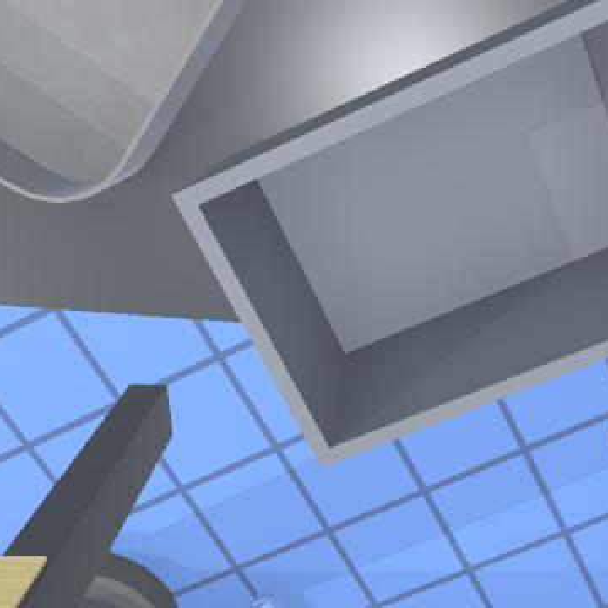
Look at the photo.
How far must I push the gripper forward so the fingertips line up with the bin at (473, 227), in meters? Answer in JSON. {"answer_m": 0.177}
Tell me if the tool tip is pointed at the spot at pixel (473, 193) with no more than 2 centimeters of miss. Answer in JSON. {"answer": false}
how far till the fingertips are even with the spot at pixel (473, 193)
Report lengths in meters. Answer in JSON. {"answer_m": 0.177}
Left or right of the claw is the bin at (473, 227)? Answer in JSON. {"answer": "right"}
